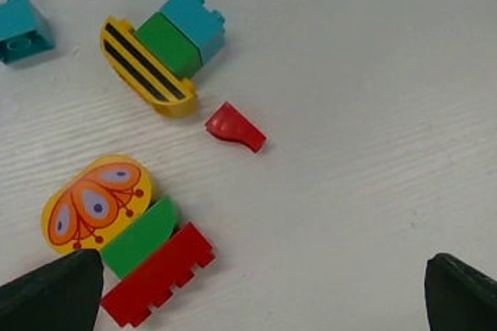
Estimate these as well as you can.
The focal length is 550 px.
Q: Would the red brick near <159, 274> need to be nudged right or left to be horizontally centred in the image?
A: right
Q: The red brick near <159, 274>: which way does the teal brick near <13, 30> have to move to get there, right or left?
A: right
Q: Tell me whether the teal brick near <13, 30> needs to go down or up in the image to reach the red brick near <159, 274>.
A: down
